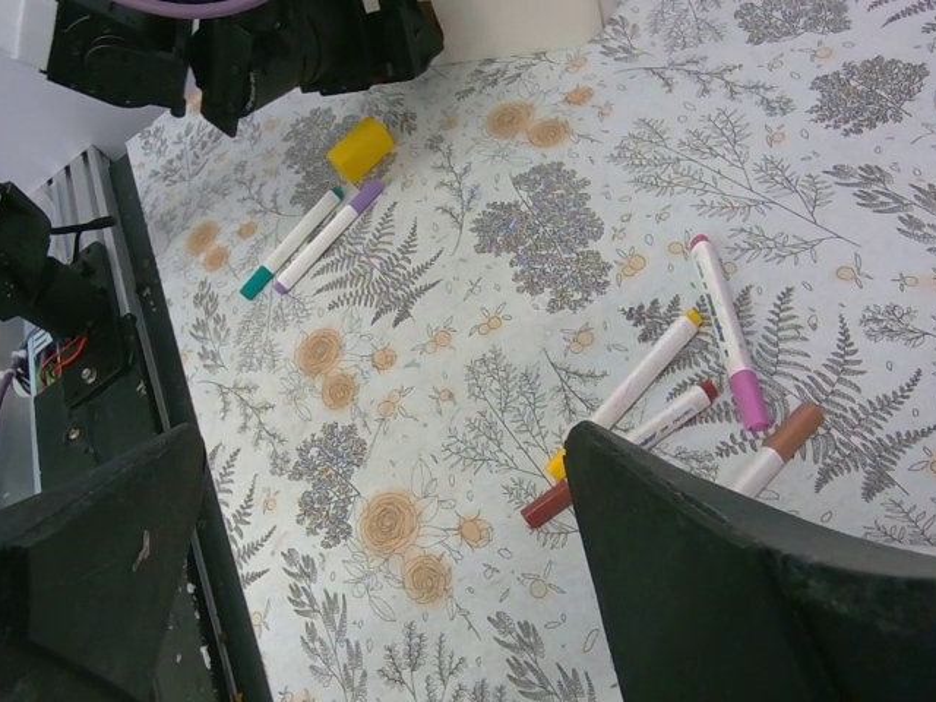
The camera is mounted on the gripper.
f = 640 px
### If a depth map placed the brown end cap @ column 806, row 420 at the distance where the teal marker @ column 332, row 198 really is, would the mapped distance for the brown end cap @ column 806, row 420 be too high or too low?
Too high

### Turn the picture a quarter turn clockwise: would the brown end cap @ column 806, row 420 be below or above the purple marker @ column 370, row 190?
Below

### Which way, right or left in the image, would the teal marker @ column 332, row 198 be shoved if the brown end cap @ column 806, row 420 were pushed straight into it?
Left

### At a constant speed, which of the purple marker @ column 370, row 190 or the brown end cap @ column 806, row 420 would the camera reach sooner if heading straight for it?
The brown end cap

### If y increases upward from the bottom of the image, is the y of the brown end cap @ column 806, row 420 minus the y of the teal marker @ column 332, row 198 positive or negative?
Negative

